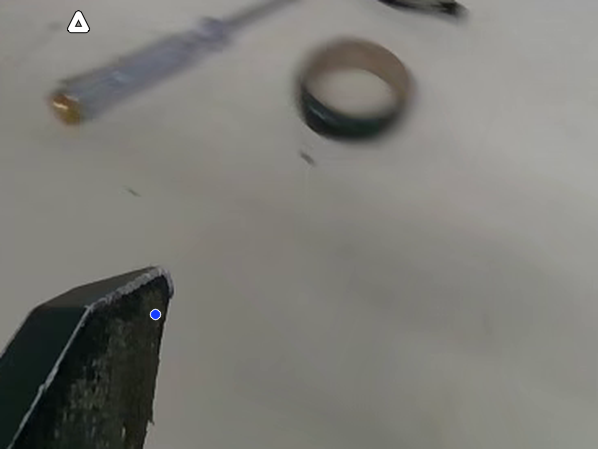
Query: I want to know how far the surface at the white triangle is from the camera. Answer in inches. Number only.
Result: 10.0
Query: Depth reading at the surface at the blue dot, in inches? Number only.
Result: 3.8
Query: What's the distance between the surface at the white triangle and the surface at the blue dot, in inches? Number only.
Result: 7.6
